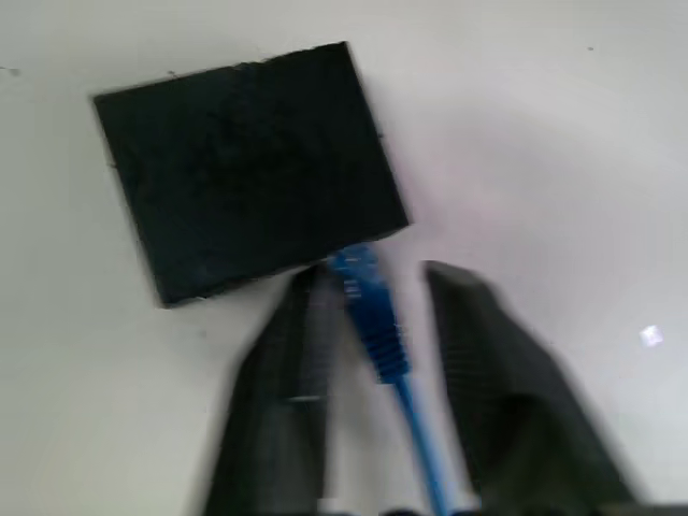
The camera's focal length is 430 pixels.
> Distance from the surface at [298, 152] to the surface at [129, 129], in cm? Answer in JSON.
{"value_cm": 3.6}
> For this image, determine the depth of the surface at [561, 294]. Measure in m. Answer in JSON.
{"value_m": 0.122}
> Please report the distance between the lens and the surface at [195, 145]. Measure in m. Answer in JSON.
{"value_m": 0.091}
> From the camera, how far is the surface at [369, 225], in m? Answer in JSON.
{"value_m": 0.095}
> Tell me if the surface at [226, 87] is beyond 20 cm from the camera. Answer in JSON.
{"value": false}
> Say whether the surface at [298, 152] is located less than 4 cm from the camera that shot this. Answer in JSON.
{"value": false}
